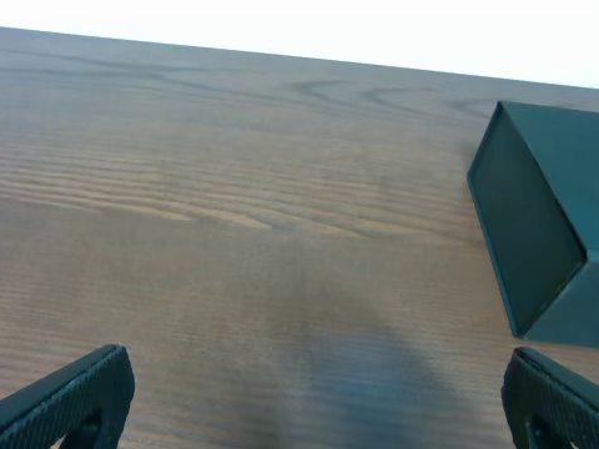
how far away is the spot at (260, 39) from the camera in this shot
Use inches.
23.2
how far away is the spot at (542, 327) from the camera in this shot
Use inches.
9.7
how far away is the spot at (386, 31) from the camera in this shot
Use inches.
22.5
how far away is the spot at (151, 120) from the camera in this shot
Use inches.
16.8
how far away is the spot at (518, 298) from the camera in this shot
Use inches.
10.4
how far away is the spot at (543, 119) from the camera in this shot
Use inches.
12.1
